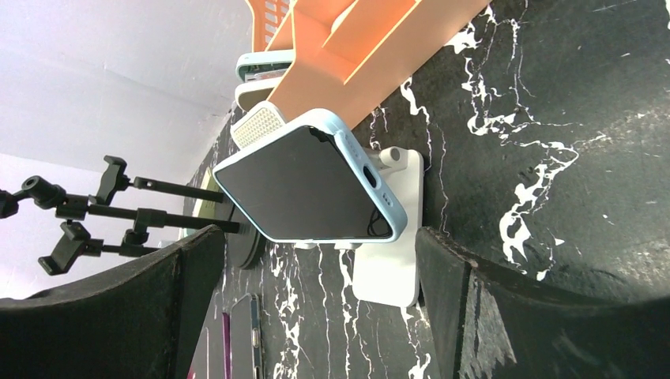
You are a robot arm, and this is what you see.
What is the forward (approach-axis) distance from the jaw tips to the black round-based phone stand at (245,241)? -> Approximately 16 cm.
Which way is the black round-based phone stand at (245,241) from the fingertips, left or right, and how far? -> About 11 cm left, I think.
